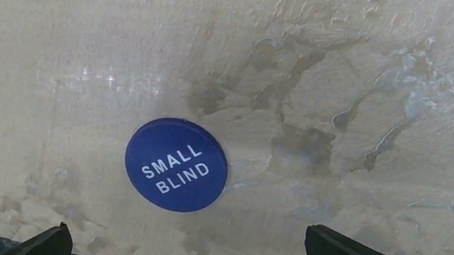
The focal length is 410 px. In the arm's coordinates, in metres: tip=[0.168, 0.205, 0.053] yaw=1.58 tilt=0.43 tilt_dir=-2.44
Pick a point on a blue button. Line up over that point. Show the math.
Blue button: at (177, 168)
Where the gripper would land: (215, 175)
Gap right in the image ≈ -0.018 m
Gap up in the image ≈ 0.001 m
Image right, in the arm's axes = (cos(yaw), sin(yaw)) = (cos(1.58), sin(1.58)) = (-0.009, 1.000)
Image up, in the arm's axes = (-sin(yaw), cos(yaw)) = (-1.000, -0.009)
Move = gap right × image right + gap up × image up = -0.018 × (-0.009, 1.000) + 0.001 × (-1.000, -0.009) = (-0.001, -0.018) m
Target = tip + move = (0.168, 0.205) + (-0.001, -0.018) = (0.167, 0.187) m
Distance to move = √((-0.001)² + (-0.018)²) = 0.018 m
Lined up before moving (within 0.02 m)? 0.018 < 0.02, so yes
